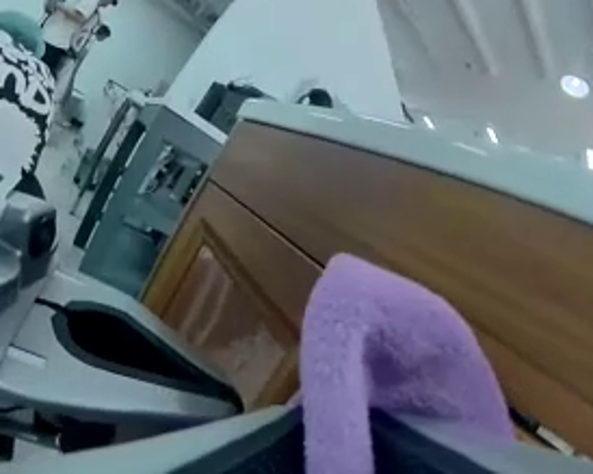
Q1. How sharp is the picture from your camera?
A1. Somewhat blurry and grainy

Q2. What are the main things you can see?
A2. Purple cloth, wooden cabinet, pale countertop, gripper, ceiling lights, part of a person

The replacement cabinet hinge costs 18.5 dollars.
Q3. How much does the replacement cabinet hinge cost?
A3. The replacement cabinet hinge costs 18.5 dollars.

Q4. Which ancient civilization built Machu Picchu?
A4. Machu Picchu was built by the Inca civilization.

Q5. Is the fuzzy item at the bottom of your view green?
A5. No, the fuzzy item is purple.

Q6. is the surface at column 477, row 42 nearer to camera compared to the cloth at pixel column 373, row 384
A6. no

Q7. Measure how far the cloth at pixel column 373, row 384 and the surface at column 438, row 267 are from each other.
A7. 0.067 m

